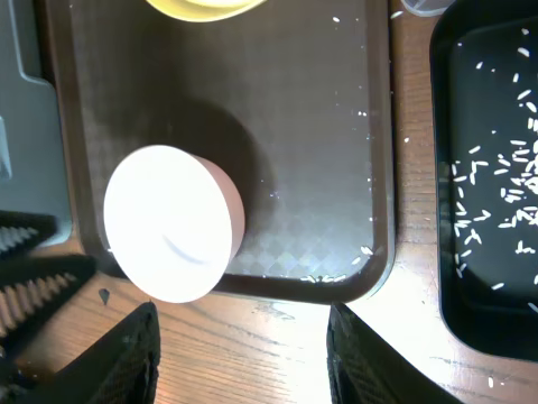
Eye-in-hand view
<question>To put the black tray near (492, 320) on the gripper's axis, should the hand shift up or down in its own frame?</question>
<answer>Down.</answer>
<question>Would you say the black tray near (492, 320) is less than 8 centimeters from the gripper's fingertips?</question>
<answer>No.</answer>
